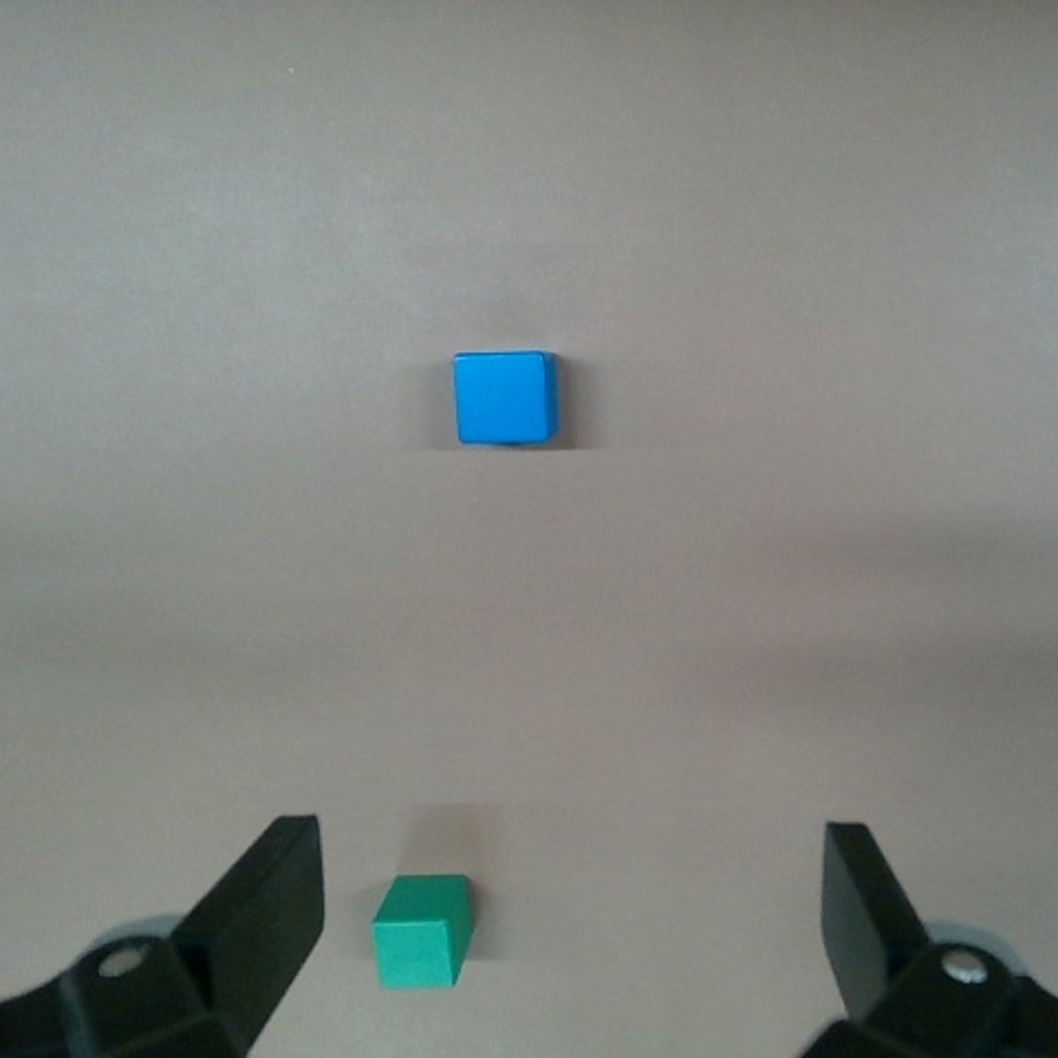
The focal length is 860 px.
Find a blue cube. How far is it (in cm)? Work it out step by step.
Position in the image: (505, 400)
Opposite edges: (505, 350), (508, 445)
Span in the image = √((508 - 505)² + (445 - 350)²) = 95 px
True span ≈ 5.1 cm
Distance from the camera = focal length · true span / span in the image = 860 · 5.1 / 95 = 46.2 cm
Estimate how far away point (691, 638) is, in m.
0.542
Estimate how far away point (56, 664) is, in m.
0.556
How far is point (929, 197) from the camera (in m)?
0.485
